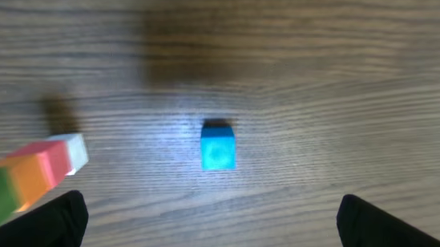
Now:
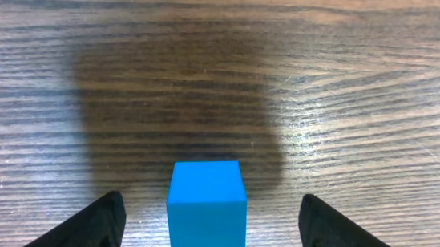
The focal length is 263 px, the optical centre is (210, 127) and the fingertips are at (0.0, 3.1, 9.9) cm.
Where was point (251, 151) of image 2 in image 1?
[239, 122]
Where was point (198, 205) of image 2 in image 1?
[214, 139]
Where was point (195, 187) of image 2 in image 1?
[213, 133]
